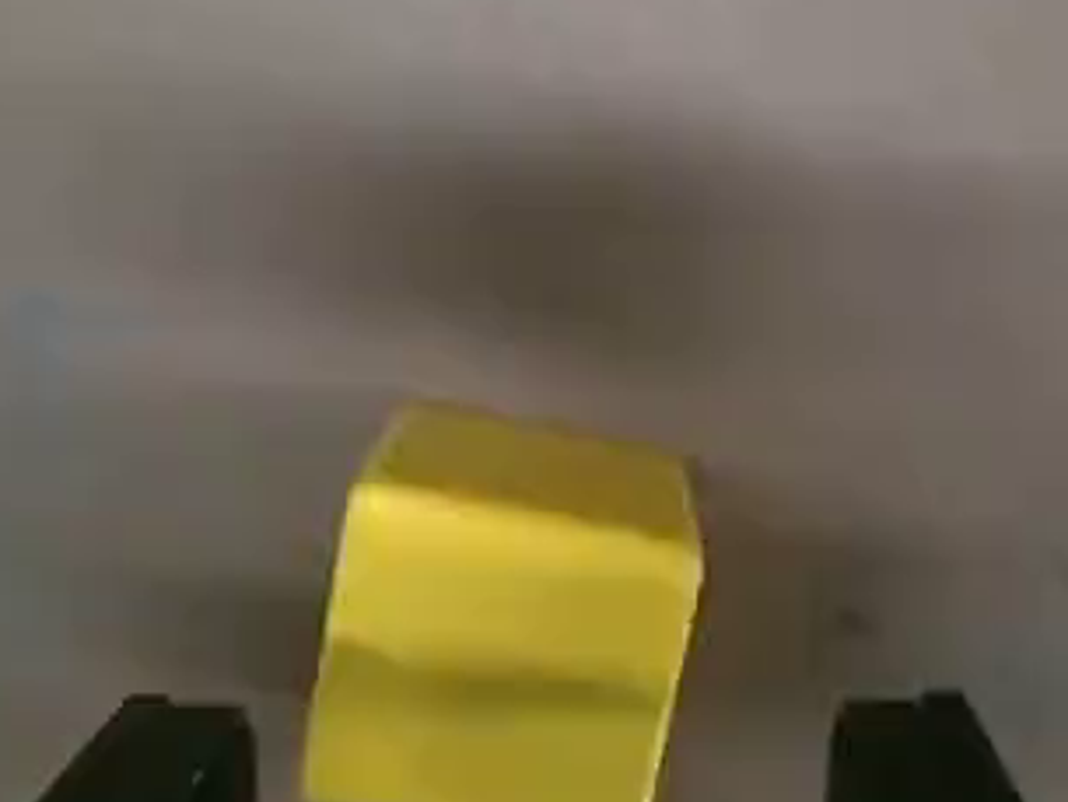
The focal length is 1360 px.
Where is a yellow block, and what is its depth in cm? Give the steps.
Pixel: (502, 635)
Endpoints: (328, 597), (685, 668)
Size in the image = √((685 - 328)² + (668 - 597)²) = 364 px
Real size ≈ 5.0 cm
Depth = focal length × real size / size in the image = 1360 × 5.0 / 364 = 18.7 cm
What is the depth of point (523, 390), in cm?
23.0
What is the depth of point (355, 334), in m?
0.228
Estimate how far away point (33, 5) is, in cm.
21.7
